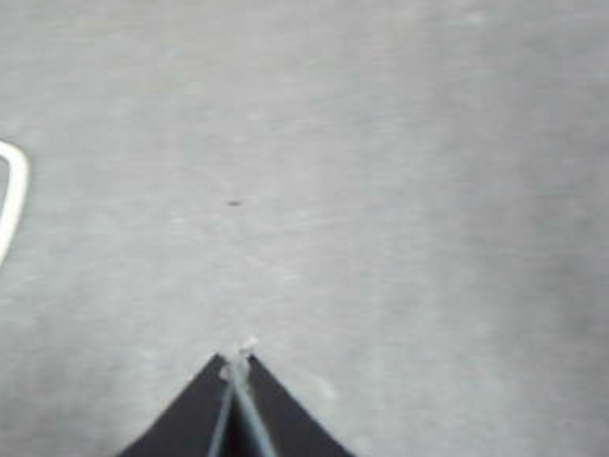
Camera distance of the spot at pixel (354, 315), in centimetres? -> 43.5 cm
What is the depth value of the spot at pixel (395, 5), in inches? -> 21.1 in
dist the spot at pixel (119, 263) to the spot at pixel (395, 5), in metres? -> 0.279 m
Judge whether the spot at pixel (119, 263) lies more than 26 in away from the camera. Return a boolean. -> false
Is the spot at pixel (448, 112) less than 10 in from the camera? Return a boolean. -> false
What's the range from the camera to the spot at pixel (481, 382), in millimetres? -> 416 mm
